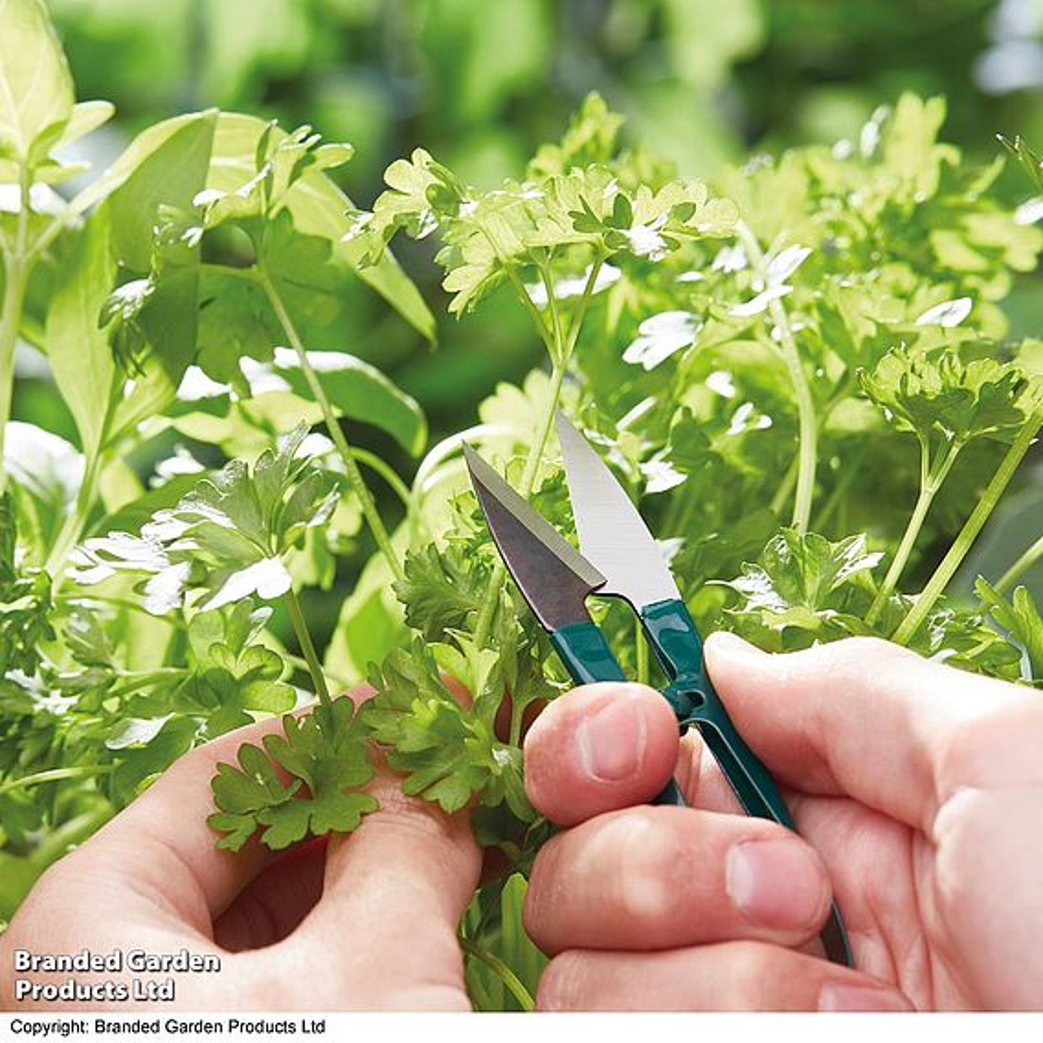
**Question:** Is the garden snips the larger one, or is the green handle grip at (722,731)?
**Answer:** Looks like the garden snips.

